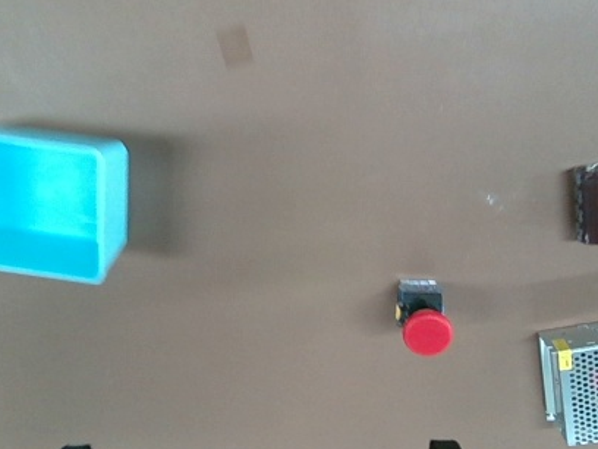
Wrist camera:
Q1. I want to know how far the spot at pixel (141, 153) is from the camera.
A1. Looking through the camera, the spot at pixel (141, 153) is about 0.489 meters away.

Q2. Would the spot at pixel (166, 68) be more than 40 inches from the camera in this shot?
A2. No

